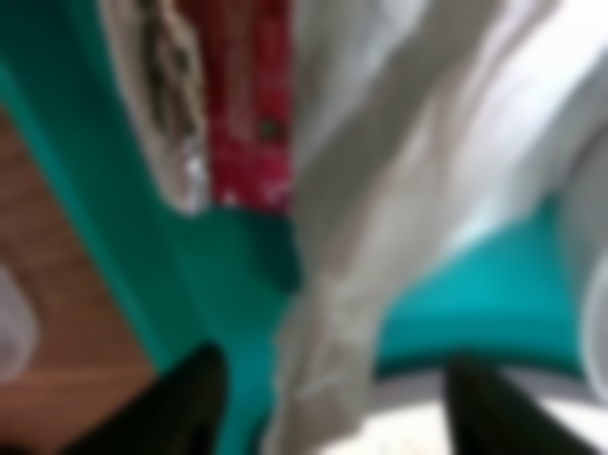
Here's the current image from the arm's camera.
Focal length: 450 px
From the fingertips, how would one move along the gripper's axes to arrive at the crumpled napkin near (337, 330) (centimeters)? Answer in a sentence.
To bring the fingertips to the crumpled napkin near (337, 330), the gripper must move 0.1 cm right, 1.2 cm up and 0.3 cm back.
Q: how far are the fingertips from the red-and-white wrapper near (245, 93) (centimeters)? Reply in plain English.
Distance from the fingertips to the red-and-white wrapper near (245, 93): 5.8 cm.
